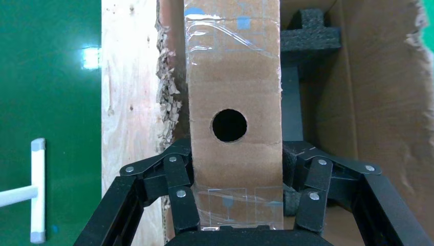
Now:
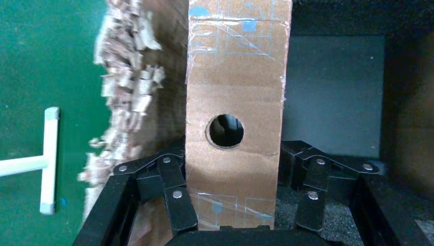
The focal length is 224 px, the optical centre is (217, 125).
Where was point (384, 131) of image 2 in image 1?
[304, 129]
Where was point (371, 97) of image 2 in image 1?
[293, 108]
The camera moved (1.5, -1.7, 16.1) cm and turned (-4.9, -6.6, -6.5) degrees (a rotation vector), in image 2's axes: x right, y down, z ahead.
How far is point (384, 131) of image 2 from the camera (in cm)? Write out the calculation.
Match in image 1: (304, 129)
Lens distortion: small
Corrected for the turn = (304, 129) rotated by (4.9, 6.6, 6.5) degrees = (335, 121)
Parallax in x = 335 - 384 = -49 px
Pixels from centre = 335 - 217 = 118 px
Depth = (focal length * move right - pixels from centre * move ahead) / parallax = (224 * 1.5 - 118 * 16.1) / (-49) = (336 - 1899.8) / (-49) = -1563.8 / (-49) = 31.9 cm
